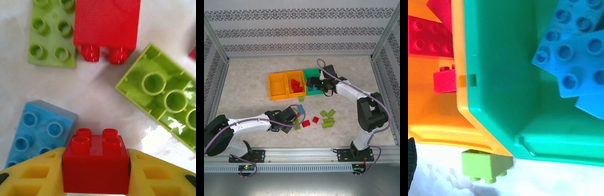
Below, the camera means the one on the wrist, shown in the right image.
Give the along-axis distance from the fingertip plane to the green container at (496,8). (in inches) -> It's 3.0 inches.
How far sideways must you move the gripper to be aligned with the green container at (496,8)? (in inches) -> Close to 0.3 inches to the left.
